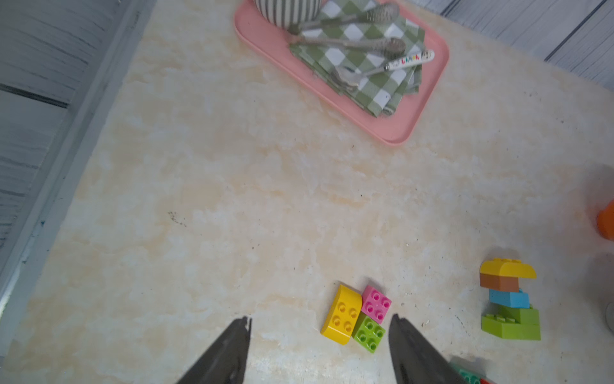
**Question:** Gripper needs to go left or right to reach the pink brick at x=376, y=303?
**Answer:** right

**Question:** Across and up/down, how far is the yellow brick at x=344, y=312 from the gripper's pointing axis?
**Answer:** 3.7 cm right; 14.5 cm down

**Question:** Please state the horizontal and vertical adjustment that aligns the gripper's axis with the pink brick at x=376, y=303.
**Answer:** 7.9 cm right; 14.2 cm down

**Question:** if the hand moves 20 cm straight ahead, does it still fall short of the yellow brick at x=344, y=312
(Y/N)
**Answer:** N

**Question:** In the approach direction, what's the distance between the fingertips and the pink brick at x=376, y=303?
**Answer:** 12.9 cm

